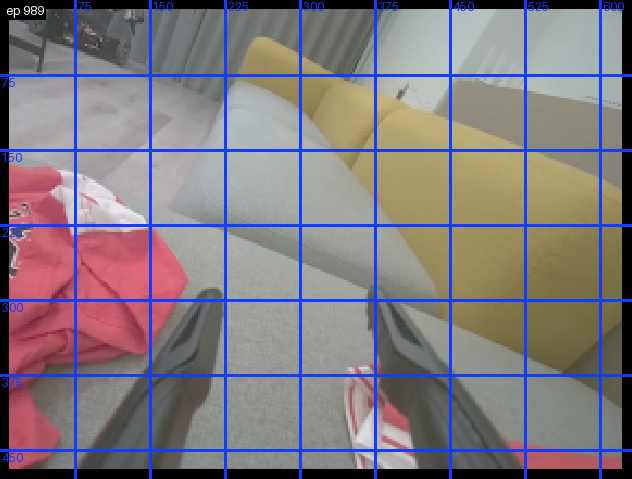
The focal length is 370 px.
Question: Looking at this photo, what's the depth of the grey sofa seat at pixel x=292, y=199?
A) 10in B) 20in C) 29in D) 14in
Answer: C

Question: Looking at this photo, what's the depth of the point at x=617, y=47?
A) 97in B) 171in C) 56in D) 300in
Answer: C

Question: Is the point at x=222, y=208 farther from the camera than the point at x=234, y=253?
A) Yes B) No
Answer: A

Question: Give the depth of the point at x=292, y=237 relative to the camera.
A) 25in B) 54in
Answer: A

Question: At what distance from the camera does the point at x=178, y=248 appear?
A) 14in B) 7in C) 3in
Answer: A

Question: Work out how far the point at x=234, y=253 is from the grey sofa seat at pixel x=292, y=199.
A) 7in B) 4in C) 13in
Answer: C

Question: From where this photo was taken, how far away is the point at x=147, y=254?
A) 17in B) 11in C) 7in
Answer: B

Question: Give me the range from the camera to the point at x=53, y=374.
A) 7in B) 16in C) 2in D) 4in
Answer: A

